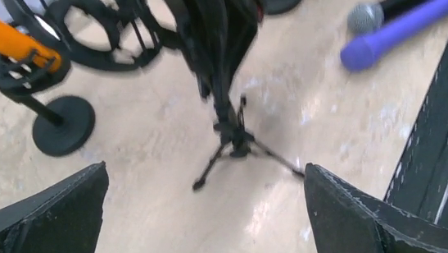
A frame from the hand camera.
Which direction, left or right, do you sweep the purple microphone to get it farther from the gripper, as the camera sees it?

Right

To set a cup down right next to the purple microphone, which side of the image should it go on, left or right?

Right

